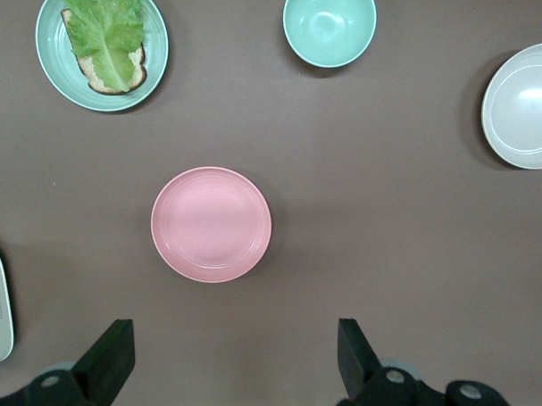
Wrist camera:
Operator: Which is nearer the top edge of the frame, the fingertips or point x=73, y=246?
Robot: point x=73, y=246
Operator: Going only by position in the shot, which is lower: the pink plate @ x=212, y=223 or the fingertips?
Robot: the fingertips
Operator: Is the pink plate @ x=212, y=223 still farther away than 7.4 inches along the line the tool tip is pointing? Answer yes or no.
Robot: yes
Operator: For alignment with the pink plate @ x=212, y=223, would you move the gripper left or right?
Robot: left
